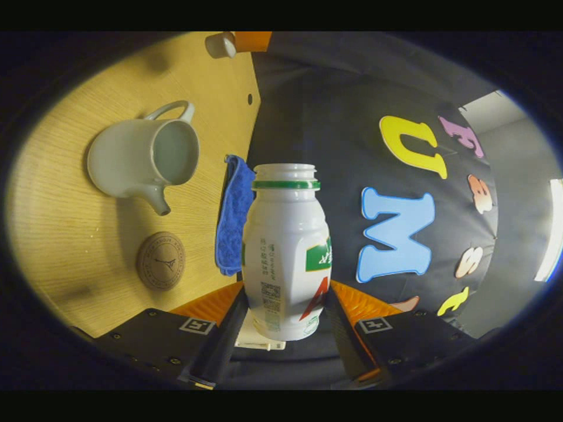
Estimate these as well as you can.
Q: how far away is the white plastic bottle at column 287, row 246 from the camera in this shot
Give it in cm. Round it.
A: 10 cm from the camera.
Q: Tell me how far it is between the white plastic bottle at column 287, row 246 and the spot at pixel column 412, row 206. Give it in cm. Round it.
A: That's roughly 60 cm.
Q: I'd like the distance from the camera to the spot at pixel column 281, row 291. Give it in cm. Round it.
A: Close to 10 cm.
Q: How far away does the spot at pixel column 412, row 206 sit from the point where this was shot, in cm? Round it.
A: The spot at pixel column 412, row 206 sits about 52 cm away.
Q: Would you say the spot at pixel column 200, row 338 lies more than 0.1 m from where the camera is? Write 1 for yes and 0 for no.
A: 0
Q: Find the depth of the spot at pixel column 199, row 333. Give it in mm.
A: It's roughly 60 mm from the lens.
